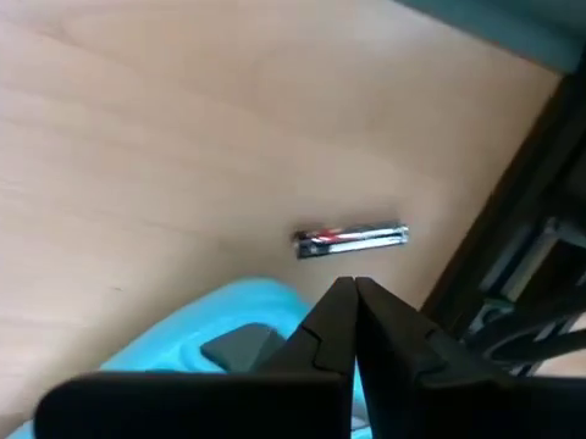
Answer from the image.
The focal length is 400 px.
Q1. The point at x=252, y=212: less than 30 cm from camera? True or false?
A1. True

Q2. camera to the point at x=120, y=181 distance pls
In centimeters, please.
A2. 12.7

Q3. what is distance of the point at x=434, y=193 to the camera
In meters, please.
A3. 0.157

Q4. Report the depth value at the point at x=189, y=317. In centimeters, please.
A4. 14.0

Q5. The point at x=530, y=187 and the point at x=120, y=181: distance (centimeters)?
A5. 14.6

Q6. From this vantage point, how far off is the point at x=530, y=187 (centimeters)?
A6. 14.5

